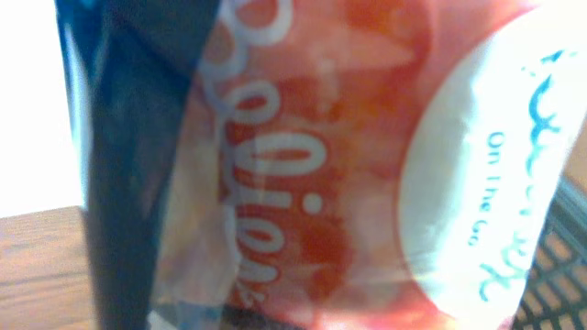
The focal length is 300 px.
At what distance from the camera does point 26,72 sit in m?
0.36

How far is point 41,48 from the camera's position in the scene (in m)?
0.34

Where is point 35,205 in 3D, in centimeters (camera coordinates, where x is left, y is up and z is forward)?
(43.3, -6.7, 49.0)

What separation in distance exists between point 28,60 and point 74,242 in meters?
0.27

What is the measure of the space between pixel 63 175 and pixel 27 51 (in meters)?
0.21

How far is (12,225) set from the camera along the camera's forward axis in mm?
463

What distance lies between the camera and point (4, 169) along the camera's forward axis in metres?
0.44

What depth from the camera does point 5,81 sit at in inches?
13.98

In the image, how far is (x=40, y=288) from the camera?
41.4cm

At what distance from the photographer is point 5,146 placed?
0.41m

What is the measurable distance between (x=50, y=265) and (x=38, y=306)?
0.191ft

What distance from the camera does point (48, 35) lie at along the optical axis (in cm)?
33.8

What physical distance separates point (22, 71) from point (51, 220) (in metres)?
0.25

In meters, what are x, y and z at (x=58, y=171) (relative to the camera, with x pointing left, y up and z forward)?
(0.380, -0.010, 0.471)

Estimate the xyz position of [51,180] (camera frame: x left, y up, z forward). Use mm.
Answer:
(396, -24, 479)

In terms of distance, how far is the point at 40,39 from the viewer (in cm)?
33.9
